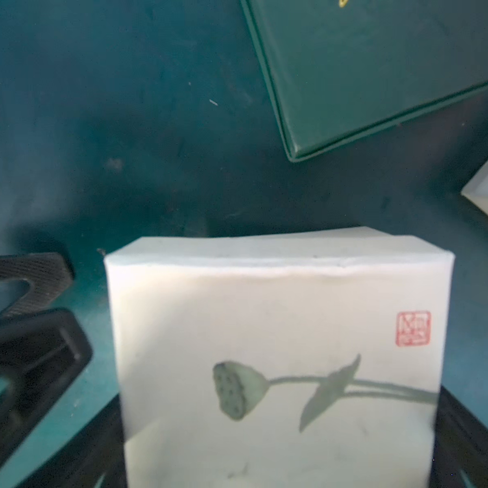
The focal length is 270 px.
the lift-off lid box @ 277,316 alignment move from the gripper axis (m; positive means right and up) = [0.000, 0.038]
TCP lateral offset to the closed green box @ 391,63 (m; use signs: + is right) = 0.034
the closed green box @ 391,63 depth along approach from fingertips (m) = 0.030
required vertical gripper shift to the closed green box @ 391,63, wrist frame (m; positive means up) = 0.094
